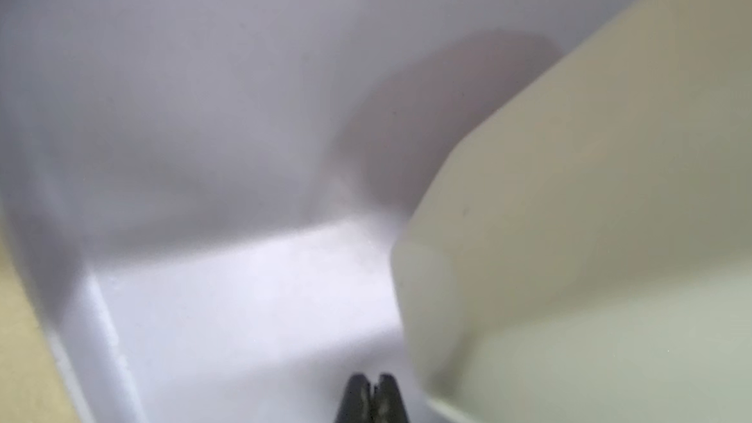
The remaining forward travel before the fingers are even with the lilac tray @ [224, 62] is 0.047 m.
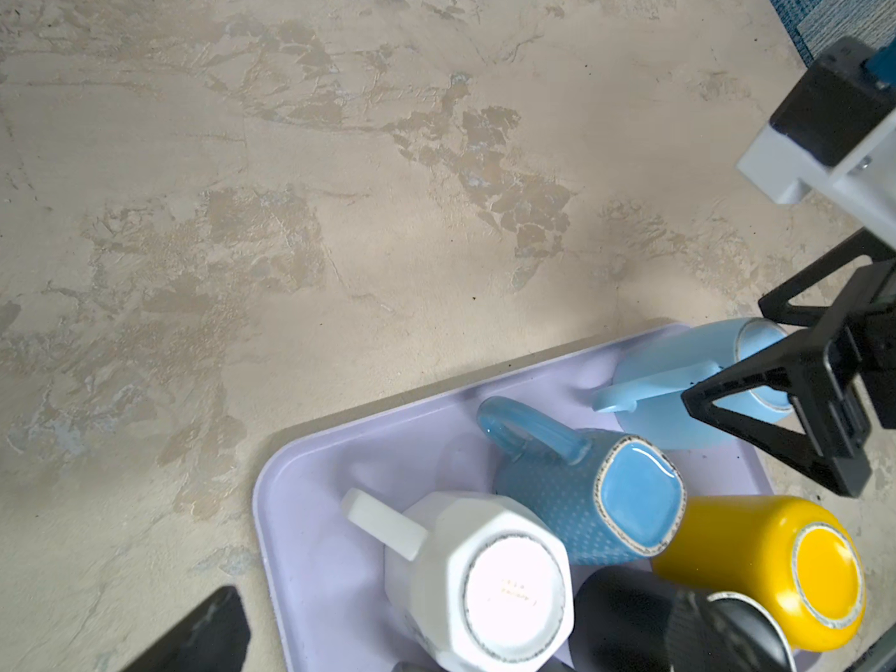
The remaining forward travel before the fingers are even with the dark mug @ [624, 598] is 0.109 m.
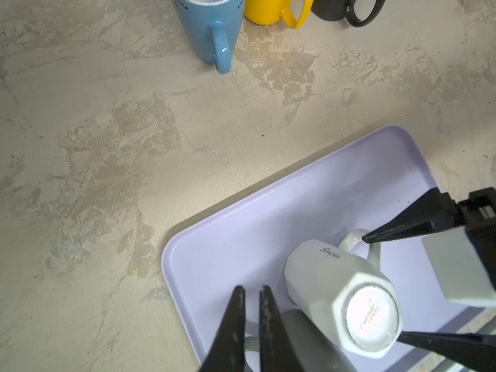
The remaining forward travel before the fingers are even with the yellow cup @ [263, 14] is 0.289 m.
